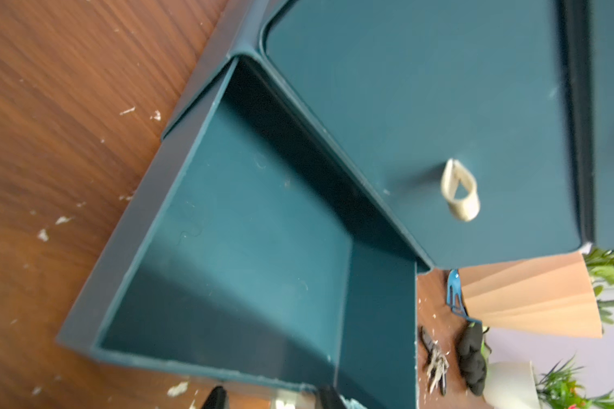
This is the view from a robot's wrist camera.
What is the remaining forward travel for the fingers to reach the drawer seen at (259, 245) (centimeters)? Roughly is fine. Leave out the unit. 9
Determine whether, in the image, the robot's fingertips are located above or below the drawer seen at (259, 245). below
